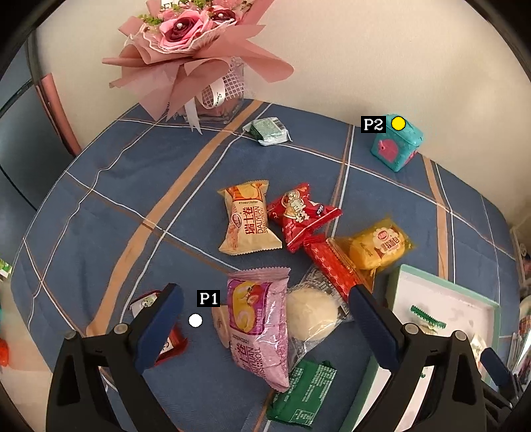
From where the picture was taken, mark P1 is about 8 inches away.
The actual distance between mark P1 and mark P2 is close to 17 inches.
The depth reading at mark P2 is 11 inches.
